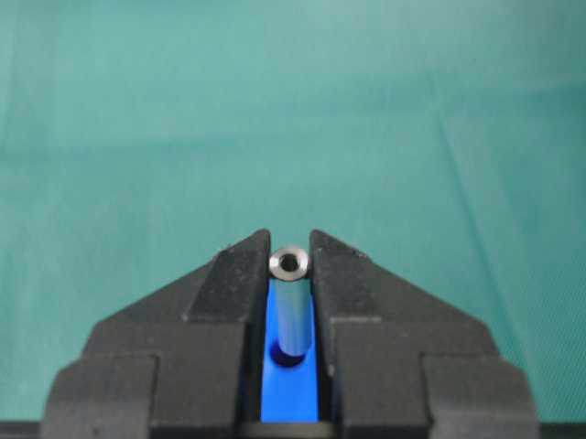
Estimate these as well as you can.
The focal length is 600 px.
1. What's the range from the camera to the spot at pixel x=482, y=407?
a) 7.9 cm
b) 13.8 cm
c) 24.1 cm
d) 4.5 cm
a)
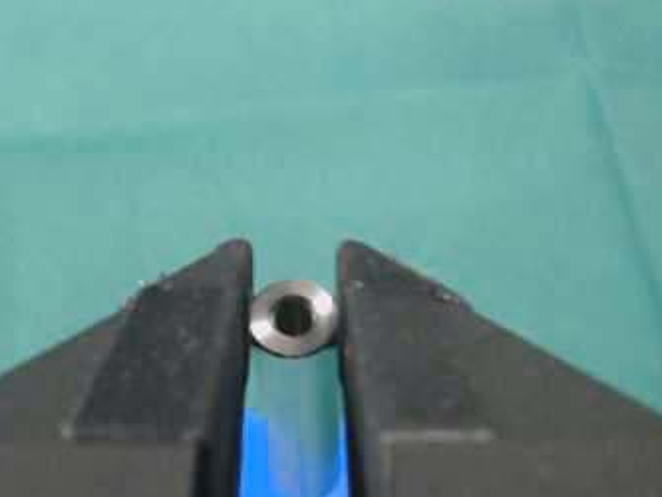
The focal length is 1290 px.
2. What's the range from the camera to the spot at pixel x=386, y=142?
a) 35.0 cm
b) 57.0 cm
a)
